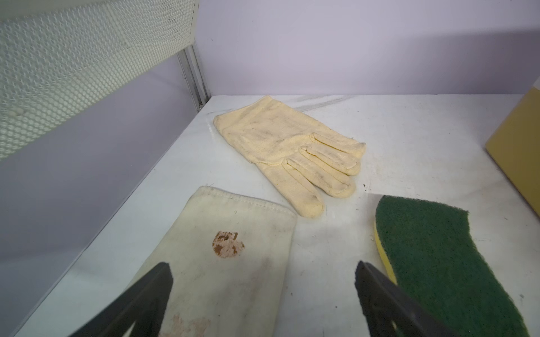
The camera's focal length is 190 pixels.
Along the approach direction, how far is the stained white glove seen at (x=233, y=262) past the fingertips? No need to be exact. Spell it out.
six centimetres
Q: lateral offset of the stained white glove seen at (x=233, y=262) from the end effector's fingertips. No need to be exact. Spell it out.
three centimetres left
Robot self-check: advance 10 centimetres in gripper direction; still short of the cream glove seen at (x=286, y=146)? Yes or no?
yes
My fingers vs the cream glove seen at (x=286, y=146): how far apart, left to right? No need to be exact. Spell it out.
three centimetres right
